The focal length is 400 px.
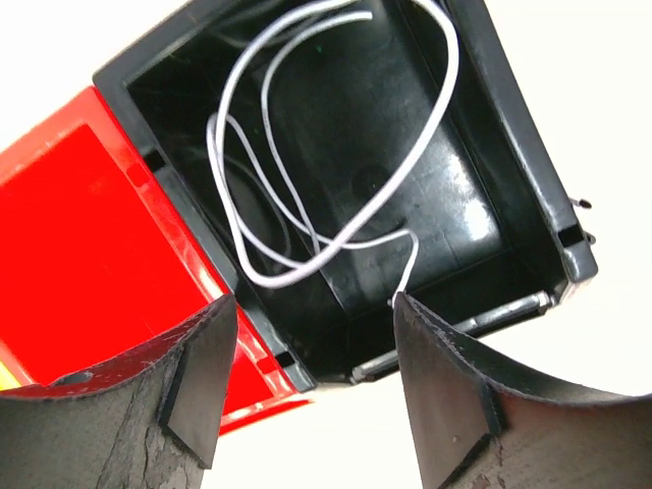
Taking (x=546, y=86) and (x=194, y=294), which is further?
(x=546, y=86)

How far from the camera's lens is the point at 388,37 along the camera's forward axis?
0.18m

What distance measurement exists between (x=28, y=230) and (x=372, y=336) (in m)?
0.16

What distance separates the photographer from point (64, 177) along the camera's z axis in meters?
0.15

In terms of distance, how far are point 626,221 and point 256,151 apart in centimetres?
19.3

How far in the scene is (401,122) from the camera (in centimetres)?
19.6

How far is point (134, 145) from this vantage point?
0.458 feet

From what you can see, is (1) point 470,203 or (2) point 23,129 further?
(2) point 23,129

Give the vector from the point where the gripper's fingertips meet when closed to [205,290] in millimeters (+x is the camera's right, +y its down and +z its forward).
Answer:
(-43, -3, 6)

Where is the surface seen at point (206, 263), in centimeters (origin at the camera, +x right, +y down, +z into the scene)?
(-4.5, 0.6, 15.1)

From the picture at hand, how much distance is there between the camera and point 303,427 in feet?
0.89

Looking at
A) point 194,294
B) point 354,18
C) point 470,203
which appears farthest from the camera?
point 470,203

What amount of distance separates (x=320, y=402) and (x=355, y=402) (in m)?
0.02

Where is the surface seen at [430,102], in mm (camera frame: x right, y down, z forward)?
(50, -70, 192)

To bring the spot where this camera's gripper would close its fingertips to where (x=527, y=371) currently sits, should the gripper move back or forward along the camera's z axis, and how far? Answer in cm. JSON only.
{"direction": "back", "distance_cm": 6.8}

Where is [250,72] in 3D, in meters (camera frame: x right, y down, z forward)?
(-0.037, -0.086, 0.196)

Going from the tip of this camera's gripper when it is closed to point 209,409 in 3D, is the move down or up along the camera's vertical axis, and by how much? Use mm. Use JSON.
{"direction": "down", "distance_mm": 24}

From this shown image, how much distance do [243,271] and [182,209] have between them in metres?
0.03

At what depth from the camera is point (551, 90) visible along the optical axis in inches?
7.32

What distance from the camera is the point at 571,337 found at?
8.83 inches

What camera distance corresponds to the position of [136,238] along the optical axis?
15.2 cm

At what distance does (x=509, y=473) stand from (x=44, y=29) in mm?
276

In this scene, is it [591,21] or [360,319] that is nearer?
[591,21]

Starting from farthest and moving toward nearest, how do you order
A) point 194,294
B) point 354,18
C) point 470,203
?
1. point 470,203
2. point 354,18
3. point 194,294

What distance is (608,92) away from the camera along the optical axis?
0.601 ft

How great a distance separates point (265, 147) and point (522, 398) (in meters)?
0.18

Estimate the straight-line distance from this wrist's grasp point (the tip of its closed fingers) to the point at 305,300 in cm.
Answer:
4.5
